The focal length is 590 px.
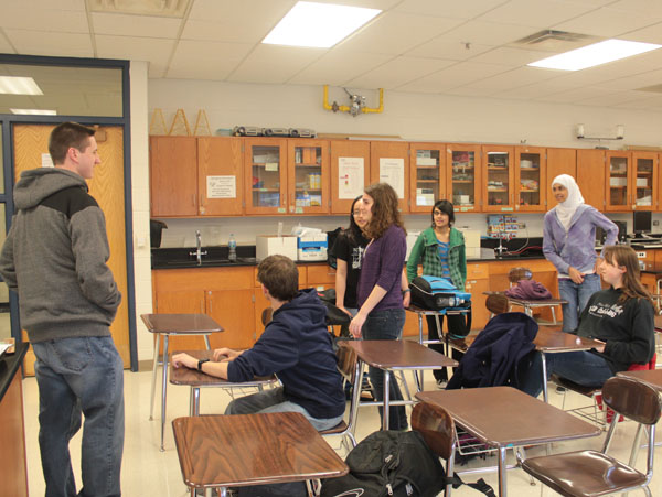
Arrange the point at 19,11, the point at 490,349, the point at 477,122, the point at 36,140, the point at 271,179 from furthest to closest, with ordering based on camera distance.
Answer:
the point at 477,122
the point at 271,179
the point at 36,140
the point at 19,11
the point at 490,349

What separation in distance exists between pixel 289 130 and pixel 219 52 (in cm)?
122

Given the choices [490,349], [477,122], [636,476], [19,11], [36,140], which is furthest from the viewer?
[477,122]

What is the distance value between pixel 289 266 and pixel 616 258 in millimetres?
2022

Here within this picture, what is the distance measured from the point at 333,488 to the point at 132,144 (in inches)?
148

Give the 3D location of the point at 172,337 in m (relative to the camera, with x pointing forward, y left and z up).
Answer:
(5.25, 1.42, -0.80)

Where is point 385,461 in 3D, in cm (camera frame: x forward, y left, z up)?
(187, -17, -68)

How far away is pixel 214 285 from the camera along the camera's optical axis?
5.36 m

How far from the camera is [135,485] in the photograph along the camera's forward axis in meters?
2.93

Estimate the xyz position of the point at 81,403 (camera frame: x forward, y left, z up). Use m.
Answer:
(2.24, 0.96, -0.60)

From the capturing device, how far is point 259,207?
18.7 ft

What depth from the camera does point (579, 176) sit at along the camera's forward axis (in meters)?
6.85

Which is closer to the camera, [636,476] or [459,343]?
[636,476]

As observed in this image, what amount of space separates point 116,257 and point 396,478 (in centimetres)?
382

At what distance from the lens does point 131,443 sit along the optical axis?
3.47 metres

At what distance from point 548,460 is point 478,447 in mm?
1037

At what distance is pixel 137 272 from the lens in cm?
496

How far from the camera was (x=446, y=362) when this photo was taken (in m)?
2.60

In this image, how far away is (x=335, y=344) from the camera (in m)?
3.67

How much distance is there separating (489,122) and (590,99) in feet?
4.14

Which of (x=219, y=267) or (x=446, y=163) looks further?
(x=446, y=163)

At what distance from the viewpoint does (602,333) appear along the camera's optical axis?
3393 mm

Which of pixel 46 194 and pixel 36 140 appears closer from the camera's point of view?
pixel 46 194
